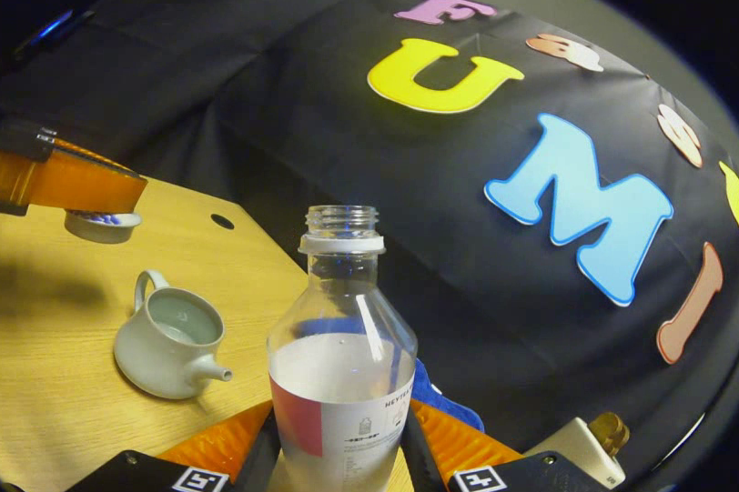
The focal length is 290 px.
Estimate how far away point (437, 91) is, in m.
0.487
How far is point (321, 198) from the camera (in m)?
0.611
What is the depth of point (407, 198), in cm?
53.3
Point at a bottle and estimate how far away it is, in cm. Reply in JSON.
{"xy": [342, 344], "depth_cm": 9.3}
